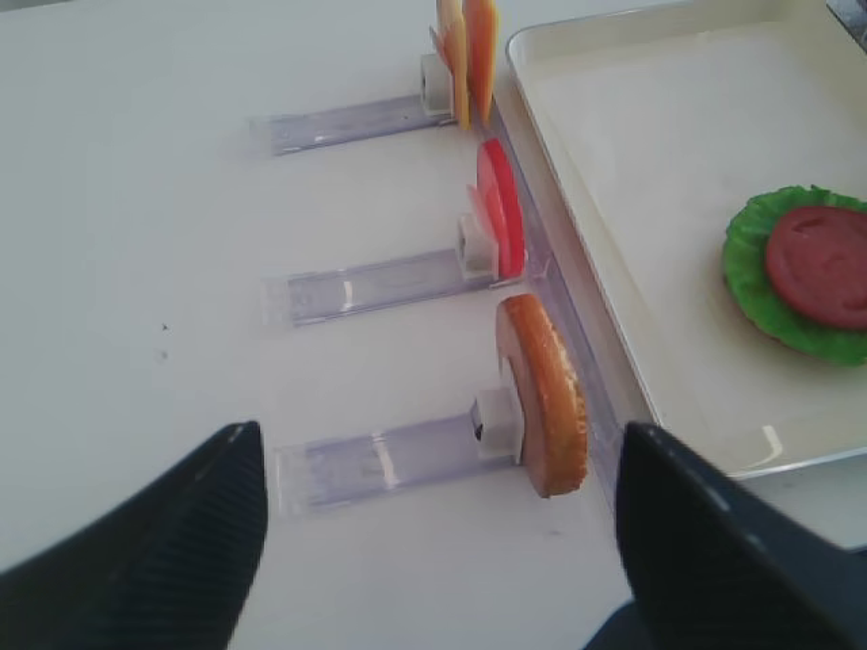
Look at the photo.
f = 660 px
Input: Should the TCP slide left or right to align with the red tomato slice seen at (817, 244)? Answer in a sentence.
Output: With the gripper as reference, the red tomato slice seen at (817, 244) sits to the right.
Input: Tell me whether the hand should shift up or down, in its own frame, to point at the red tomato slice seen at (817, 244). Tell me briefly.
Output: The gripper should go down.
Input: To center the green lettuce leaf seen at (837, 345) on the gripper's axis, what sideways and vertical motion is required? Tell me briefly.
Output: Go 21.8 centimeters to the right and 8.7 centimeters down.
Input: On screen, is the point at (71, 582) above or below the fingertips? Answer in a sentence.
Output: The point at (71, 582) appears below the fingertips in the photo.
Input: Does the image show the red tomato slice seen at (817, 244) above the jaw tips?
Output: Yep.
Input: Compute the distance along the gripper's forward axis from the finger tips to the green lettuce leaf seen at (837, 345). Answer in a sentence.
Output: The green lettuce leaf seen at (837, 345) lies ahead of the gripper tips, along the gripper axis, by 22.1 centimeters.
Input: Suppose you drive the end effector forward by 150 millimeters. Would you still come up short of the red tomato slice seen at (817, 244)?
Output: yep
